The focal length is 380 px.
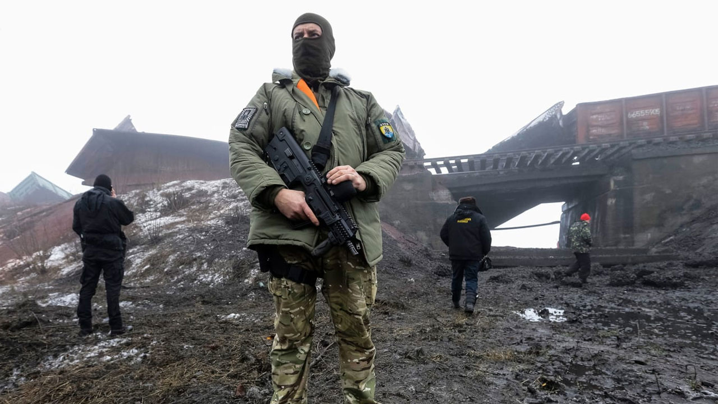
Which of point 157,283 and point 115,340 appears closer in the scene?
point 115,340

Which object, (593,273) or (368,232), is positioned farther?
(593,273)

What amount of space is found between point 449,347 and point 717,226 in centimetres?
1145

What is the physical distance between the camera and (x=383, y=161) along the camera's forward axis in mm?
1677

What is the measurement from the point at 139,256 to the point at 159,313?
13.2 feet

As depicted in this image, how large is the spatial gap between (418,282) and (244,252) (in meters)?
3.64

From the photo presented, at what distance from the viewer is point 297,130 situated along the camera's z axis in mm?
1623

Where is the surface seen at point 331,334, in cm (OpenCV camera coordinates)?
(-27, 129, 375)

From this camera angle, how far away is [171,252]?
833 centimetres

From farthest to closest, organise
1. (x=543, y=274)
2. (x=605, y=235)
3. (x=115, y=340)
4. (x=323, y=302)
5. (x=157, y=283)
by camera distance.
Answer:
(x=605, y=235)
(x=543, y=274)
(x=157, y=283)
(x=323, y=302)
(x=115, y=340)

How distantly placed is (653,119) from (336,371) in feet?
52.6

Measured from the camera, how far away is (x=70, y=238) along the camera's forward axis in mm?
10609

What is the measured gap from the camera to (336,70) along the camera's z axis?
1781 millimetres

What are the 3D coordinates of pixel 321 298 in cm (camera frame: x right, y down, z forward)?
(-56, 146, 581)

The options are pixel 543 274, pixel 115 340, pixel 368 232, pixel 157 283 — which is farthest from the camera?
pixel 543 274

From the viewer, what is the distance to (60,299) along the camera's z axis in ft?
20.5

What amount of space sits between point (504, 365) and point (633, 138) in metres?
14.3

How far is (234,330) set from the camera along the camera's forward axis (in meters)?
4.18

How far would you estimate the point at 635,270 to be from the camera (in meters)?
8.61

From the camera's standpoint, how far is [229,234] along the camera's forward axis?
29.0 feet

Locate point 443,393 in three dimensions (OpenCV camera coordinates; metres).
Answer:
(0.52, 1.18, 2.37)

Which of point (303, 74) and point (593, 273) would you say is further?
point (593, 273)

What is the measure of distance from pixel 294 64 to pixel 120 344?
11.5 ft
